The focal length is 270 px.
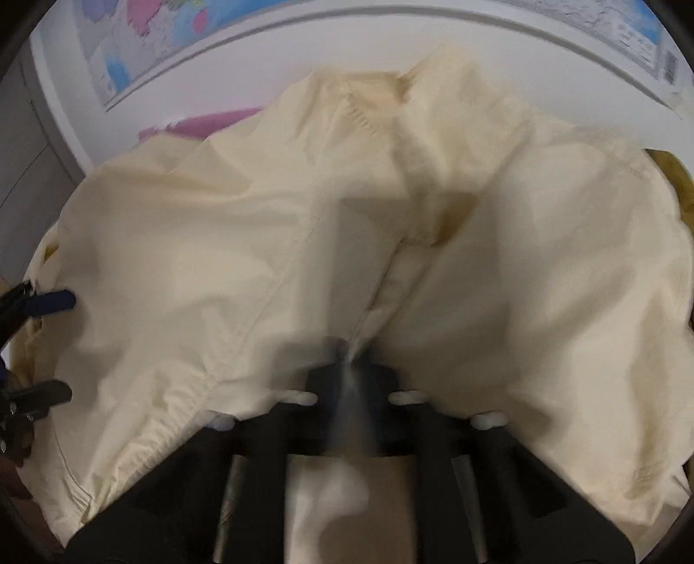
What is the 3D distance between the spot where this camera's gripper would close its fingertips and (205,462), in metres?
0.09

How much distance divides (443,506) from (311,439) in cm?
4.4

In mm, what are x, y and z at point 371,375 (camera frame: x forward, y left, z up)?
(91, -9, -32)

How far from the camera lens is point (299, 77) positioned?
207mm

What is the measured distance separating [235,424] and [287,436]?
0.02 metres

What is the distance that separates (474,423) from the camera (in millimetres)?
66

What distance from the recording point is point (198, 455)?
0.06m

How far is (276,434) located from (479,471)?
0.192 feet

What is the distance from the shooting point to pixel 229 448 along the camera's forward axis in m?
0.06

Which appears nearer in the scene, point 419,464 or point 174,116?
point 419,464

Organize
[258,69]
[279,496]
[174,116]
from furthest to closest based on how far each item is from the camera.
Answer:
1. [174,116]
2. [258,69]
3. [279,496]

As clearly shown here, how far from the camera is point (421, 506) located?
0.138 feet

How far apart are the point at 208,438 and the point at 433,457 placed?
0.206 ft

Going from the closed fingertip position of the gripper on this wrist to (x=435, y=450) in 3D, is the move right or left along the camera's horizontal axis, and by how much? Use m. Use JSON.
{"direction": "right", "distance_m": 0.022}

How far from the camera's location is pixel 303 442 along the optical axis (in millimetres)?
71

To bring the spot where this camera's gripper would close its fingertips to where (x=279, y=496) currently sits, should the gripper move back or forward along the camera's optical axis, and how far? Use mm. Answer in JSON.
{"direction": "back", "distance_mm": 85}

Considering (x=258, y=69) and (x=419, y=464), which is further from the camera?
(x=258, y=69)

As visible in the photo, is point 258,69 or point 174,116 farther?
point 174,116

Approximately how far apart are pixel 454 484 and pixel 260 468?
0.05 m

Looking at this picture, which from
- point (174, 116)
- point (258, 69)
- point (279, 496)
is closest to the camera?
point (279, 496)

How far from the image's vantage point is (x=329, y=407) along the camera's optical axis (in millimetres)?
78

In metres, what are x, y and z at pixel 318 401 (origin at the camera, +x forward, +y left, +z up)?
(0.079, 0.009, -0.037)

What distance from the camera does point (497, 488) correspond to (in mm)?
44

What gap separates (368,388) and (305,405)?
0.02 m

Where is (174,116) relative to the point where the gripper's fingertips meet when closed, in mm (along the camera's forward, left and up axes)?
(181, 293, 322)

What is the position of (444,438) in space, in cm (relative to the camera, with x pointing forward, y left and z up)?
(6.1, -2.7, -4.2)

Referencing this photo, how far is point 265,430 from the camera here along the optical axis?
6.4cm
